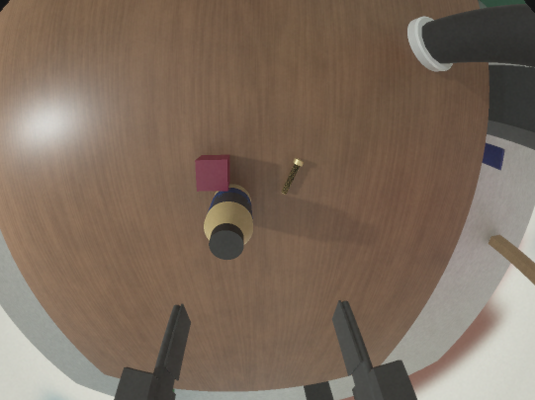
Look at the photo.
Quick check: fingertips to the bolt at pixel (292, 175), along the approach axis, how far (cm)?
17.1 cm
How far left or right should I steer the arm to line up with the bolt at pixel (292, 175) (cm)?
right: 4.0 cm
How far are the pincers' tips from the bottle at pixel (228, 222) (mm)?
94 mm
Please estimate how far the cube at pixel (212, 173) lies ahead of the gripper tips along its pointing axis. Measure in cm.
14.1 cm
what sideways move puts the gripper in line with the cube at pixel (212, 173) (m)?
left: 0.048 m
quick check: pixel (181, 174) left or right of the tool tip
left
